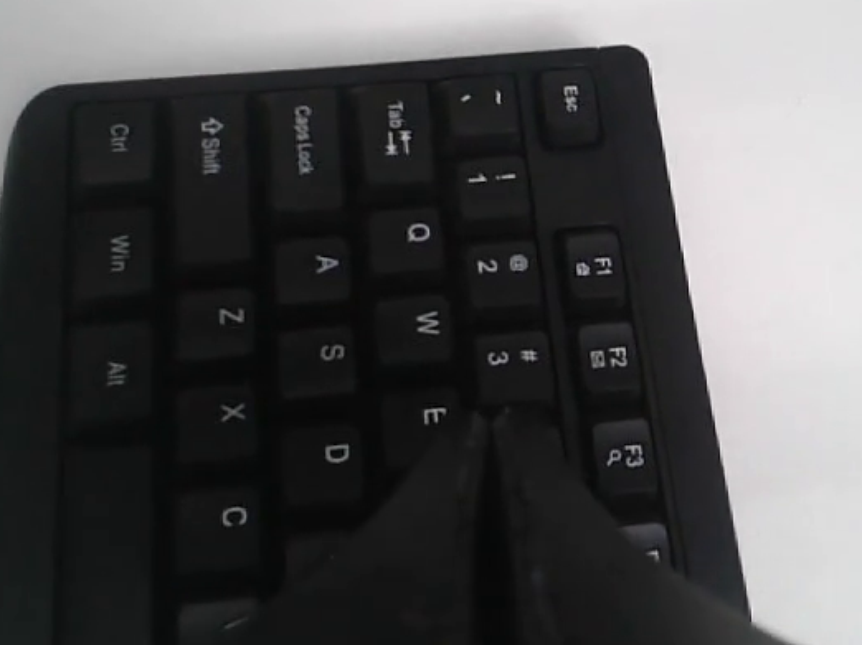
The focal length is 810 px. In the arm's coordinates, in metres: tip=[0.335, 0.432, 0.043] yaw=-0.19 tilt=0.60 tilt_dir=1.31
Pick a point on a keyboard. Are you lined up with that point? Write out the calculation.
Keyboard: pixel (265, 276)
Spot straight below the gripper: (467, 505)
Gap right in the picture: about -0.042 m
Gap up in the picture: about 0.044 m
Picture right, in the arm's axes = (cos(yaw), sin(yaw)) = (cos(-0.19), sin(-0.19)) = (0.982, -0.189)
Picture up, in the arm's axes = (-sin(yaw), cos(yaw)) = (0.189, 0.982)
Move = gap right * picture right + gap up * picture up = -0.042 * (0.982, -0.189) + 0.044 * (0.189, 0.982) = (-0.033, 0.051) m
Target = tip + move = (0.335, 0.432) + (-0.033, 0.051) = (0.302, 0.483) m
Length of the move = sqrt((-0.033)^2 + 0.051^2) = 0.061 m
Lined up (within 0.02 m)? 0.061 >= 0.02, so no
